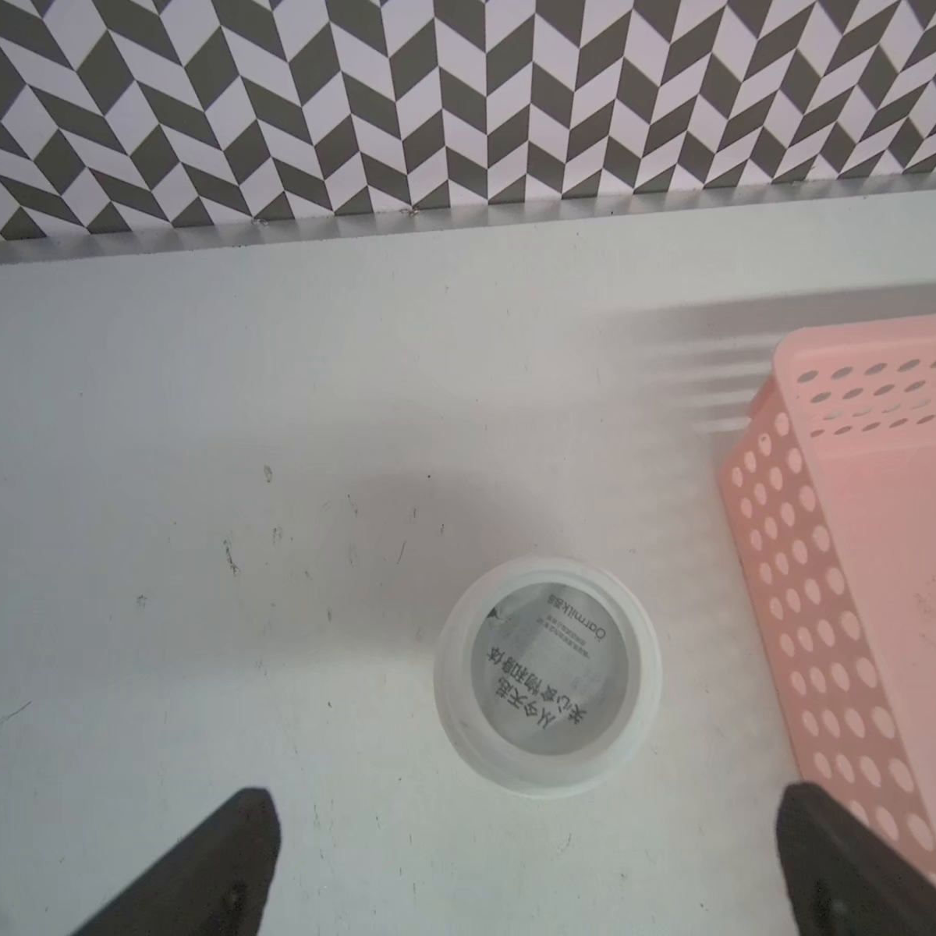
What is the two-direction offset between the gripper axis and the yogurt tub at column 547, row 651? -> Right: 1.7 cm, then down: 3.1 cm.
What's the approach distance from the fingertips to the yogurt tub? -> 6.9 cm.
